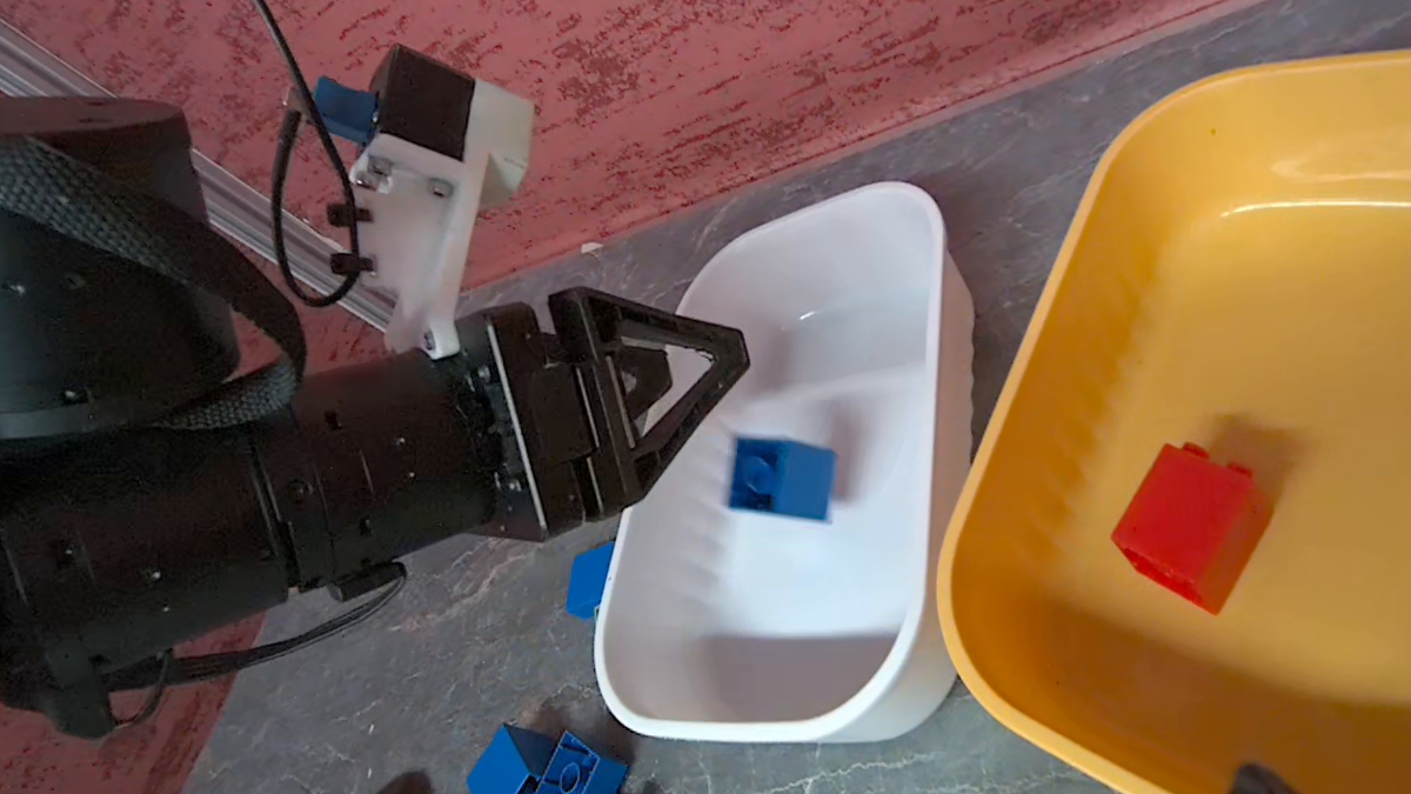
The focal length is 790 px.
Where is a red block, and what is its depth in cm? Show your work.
Position in the image: (1196, 520)
Endpoints: (1159, 584), (1225, 466)
Apparent span = sqrt((1225 - 1159)^2 + (584 - 466)^2) = 135 px
Actual span ≈ 4.3 cm
Depth = focal length * actual span / apparent span = 790 * 4.3 / 135 = 25.2 cm
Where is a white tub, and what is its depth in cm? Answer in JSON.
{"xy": [764, 628], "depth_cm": 38.2}
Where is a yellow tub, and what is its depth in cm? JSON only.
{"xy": [1361, 275], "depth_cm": 30.3}
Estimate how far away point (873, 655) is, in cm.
34.2
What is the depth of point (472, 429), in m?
0.24
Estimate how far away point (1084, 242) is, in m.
0.31
